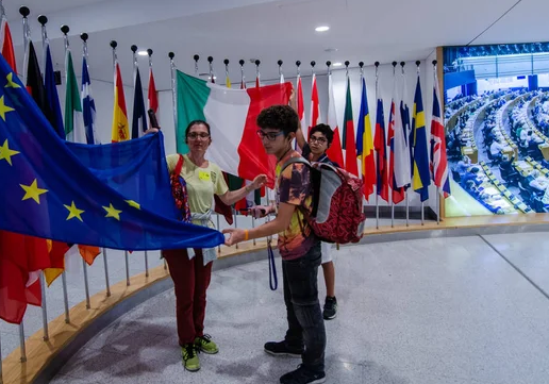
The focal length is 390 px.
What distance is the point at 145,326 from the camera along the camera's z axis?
107 inches

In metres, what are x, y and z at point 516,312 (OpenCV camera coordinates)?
(1.72, 0.85, 2.87)

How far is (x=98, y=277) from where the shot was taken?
370 cm

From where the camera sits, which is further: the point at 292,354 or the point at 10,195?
the point at 292,354

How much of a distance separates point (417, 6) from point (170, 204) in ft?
10.1

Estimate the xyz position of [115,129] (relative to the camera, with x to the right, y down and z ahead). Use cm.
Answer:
(-116, -46, 283)

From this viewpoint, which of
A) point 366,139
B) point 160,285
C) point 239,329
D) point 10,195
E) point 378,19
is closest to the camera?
point 10,195

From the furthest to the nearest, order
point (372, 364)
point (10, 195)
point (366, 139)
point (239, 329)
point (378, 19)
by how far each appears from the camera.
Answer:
1. point (366, 139)
2. point (378, 19)
3. point (239, 329)
4. point (372, 364)
5. point (10, 195)

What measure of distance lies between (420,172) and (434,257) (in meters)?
1.20

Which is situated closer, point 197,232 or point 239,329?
point 197,232

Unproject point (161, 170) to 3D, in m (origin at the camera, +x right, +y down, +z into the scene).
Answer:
(-0.65, -0.12, 2.23)

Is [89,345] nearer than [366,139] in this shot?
Yes

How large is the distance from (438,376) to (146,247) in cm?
164

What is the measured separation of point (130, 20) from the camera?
3719mm

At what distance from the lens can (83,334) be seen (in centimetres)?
243

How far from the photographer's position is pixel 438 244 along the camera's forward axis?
481cm

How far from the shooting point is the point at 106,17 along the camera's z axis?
378 cm

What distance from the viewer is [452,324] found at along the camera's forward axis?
2678 millimetres

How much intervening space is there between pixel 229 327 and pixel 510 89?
211 inches

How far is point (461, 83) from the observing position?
566cm

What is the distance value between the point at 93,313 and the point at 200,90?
1.81 meters

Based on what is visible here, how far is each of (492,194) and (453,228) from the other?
117cm

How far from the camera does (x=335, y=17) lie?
153 inches
